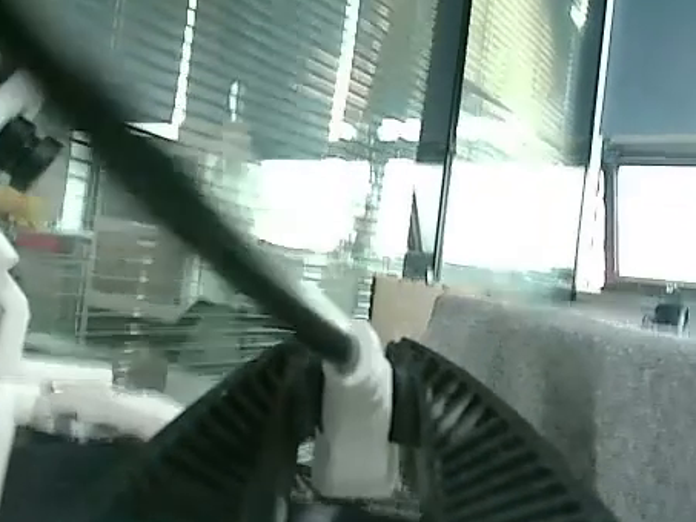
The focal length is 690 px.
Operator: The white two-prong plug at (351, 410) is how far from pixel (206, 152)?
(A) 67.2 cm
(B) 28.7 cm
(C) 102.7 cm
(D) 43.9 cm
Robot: (C) 102.7 cm
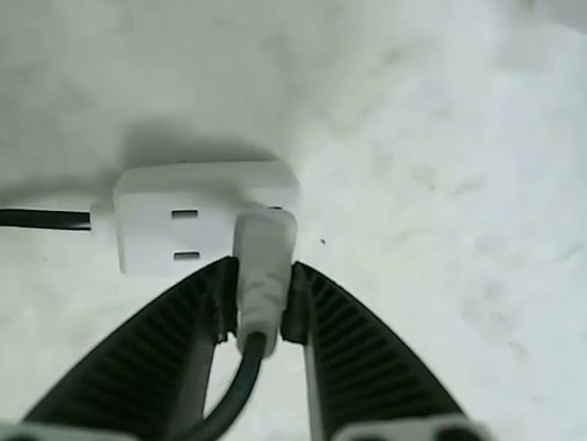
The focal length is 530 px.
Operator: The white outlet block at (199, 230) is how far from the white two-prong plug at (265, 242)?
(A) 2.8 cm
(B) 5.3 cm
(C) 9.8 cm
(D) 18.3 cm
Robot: (A) 2.8 cm
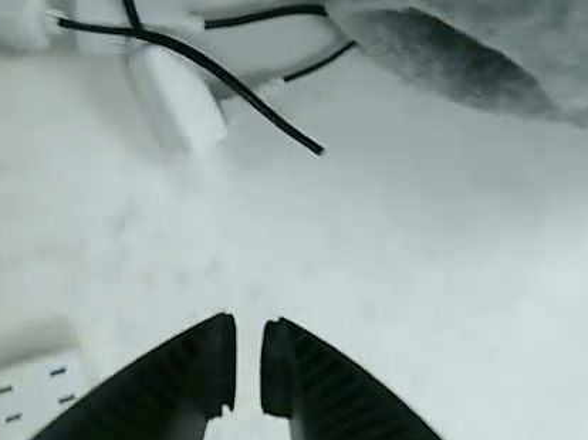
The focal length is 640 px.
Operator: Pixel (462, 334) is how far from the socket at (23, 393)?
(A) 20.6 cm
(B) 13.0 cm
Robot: (A) 20.6 cm
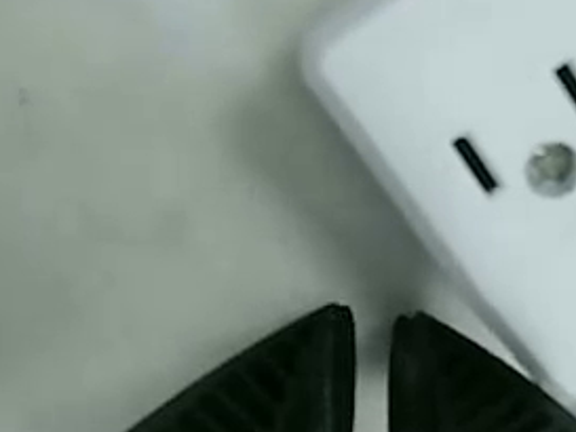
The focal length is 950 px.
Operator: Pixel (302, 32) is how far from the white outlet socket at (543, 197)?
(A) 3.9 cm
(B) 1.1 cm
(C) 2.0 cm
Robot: (A) 3.9 cm
